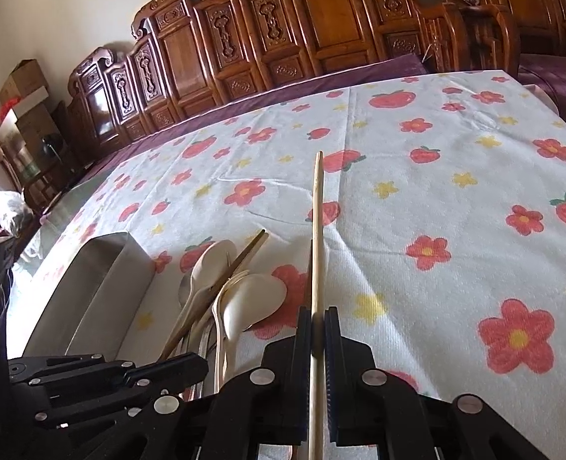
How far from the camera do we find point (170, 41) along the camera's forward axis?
3.982ft

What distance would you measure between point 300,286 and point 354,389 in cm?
17.1

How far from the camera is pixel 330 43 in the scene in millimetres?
1040

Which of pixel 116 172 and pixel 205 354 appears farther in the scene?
pixel 116 172

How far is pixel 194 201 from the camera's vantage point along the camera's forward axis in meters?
0.426

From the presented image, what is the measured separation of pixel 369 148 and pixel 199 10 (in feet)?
4.148

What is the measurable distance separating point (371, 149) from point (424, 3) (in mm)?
1001

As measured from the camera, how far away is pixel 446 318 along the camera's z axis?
175 mm

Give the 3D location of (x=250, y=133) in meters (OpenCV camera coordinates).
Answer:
(-0.063, -0.176, 0.544)

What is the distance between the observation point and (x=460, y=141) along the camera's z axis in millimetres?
307

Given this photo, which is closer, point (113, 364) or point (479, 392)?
point (479, 392)

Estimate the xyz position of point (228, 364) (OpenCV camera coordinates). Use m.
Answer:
(-0.042, 0.097, 0.208)

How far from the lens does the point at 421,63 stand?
857 mm

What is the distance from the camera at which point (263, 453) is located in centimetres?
15.5

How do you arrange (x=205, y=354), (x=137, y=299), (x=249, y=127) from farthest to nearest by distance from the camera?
1. (x=249, y=127)
2. (x=137, y=299)
3. (x=205, y=354)

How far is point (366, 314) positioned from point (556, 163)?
0.267 metres

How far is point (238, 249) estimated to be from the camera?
30.9 centimetres

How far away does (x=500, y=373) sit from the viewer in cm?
13.3

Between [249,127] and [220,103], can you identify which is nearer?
[249,127]

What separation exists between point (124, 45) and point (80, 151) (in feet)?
2.615

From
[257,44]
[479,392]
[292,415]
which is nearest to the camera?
[292,415]

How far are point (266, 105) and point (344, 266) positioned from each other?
914mm

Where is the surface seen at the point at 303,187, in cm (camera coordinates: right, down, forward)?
(2.3, -4.8, 34.7)
